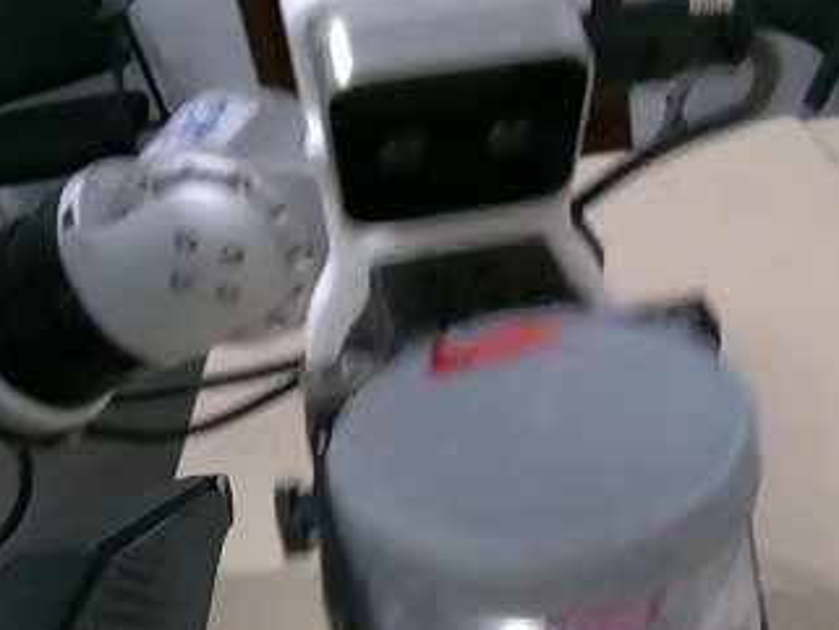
How wide do my fingers need to spread to hold the grey lid in inches? Just the number. 1.8
What depth does the camera see the grey lid at in inches? Just the number. 4.1
